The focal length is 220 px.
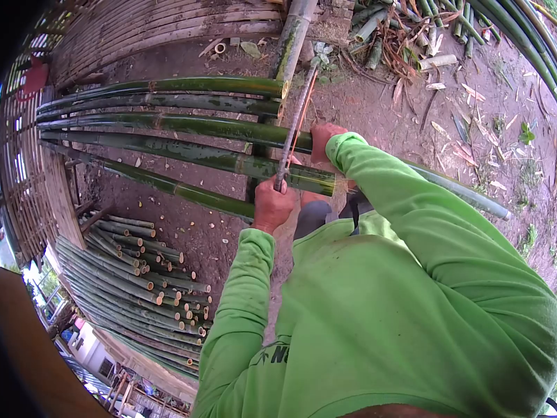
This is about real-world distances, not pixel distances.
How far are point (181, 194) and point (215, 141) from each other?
660 millimetres

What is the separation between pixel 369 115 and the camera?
0.983 m

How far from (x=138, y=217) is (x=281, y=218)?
1.652 m

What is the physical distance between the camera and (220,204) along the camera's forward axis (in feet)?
2.008

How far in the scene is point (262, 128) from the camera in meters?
0.481

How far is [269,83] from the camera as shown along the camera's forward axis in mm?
423

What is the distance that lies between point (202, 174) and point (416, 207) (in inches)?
50.56

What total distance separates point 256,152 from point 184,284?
108.7cm

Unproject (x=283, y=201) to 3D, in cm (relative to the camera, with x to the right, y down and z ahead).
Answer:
(0.9, -1.4, 39.5)

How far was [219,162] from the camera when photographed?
0.538 metres

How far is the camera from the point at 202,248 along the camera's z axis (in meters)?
1.515

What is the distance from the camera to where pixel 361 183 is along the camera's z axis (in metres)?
0.333

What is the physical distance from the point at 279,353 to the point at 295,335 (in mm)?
31

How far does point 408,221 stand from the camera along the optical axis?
0.229 meters

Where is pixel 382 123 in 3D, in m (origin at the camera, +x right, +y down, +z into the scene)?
(0.548, -0.463, 0.991)

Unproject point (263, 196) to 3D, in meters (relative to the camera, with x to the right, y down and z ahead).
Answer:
(-0.027, -0.023, 0.395)

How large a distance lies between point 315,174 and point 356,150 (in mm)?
156

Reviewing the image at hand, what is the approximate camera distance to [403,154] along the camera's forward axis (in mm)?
1044
